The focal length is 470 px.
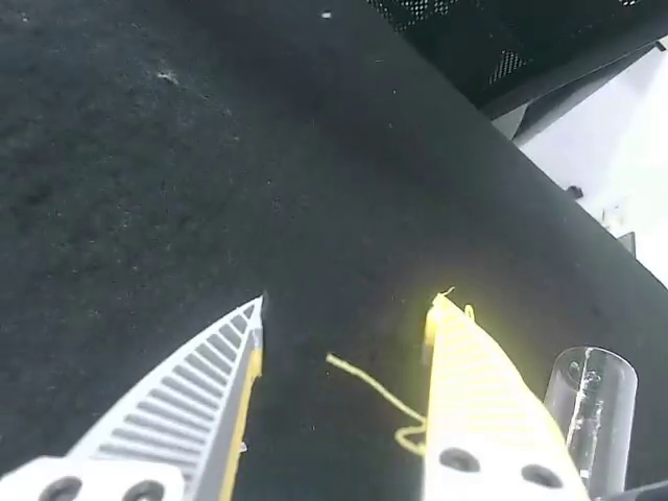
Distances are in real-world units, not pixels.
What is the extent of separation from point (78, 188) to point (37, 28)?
0.090 m

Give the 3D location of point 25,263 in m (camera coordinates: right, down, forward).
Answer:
(-0.106, 0.007, 0.171)

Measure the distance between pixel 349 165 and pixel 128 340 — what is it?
16.0 centimetres

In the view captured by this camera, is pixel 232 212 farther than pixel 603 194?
No

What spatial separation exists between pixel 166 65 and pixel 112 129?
0.185ft

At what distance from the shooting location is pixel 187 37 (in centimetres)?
26.8

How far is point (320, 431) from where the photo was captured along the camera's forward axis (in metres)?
0.195

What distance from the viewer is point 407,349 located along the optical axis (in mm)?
238

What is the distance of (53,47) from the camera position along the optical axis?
0.221m

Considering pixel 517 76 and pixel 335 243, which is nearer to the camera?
pixel 335 243

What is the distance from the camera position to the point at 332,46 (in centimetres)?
33.6

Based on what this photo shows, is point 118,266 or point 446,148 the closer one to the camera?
point 118,266

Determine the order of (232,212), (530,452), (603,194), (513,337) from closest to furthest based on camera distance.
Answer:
(530,452)
(232,212)
(513,337)
(603,194)

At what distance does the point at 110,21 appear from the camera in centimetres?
24.7

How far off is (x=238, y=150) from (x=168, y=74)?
2.13 inches

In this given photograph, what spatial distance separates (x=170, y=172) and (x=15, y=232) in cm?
6.8

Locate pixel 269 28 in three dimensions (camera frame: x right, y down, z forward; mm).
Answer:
(-34, -140, 310)

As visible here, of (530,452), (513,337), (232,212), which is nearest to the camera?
(530,452)

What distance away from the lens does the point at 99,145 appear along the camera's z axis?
0.681ft

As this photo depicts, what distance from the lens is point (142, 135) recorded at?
221mm

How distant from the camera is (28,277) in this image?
16.9 cm

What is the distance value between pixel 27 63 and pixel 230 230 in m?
0.115

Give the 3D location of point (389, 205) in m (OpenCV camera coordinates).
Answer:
(0.040, -0.023, 0.284)
